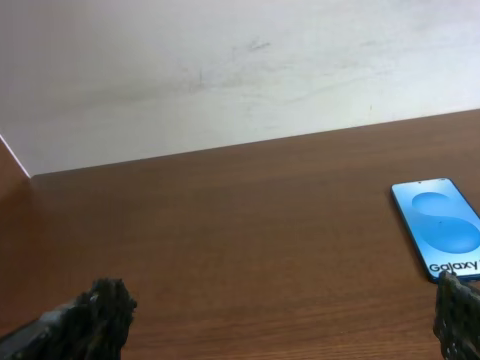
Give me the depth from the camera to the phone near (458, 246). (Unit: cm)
31.1 centimeters
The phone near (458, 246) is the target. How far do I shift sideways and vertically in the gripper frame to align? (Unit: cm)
right 16.8 centimeters / down 12.2 centimeters
